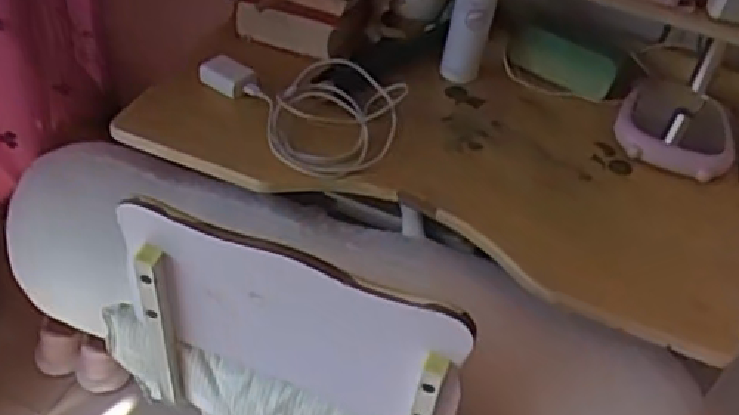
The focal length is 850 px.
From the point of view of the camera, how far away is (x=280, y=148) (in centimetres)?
102.1

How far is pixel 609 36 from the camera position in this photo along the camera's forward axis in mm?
1194

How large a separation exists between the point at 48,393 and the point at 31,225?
0.484 metres

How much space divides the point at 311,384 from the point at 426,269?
199 mm

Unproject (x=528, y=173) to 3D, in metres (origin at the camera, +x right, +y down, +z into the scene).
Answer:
(0.194, -0.042, 1.045)

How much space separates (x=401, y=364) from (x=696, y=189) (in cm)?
50.3

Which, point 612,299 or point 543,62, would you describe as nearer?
point 612,299

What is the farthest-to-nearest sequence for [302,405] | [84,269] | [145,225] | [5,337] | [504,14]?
[5,337]
[504,14]
[84,269]
[302,405]
[145,225]

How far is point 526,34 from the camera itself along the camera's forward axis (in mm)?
1152

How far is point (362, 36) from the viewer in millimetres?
1190

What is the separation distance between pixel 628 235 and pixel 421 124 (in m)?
0.282

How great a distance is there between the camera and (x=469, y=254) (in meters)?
1.004

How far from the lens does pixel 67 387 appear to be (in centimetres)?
137.0

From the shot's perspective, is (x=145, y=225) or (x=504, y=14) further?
(x=504, y=14)

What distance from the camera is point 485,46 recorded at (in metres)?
1.152

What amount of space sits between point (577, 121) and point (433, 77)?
0.199 m

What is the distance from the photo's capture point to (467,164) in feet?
3.365

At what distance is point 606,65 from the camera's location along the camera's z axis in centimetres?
116.1

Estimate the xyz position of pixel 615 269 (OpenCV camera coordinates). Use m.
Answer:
(0.266, 0.067, 0.923)

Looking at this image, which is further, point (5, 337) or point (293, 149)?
point (5, 337)

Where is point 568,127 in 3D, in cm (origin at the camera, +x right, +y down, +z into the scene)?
(26.1, -10.5, 112.3)

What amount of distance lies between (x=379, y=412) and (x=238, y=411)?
16.5cm

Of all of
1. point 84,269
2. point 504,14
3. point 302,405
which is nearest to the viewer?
point 302,405
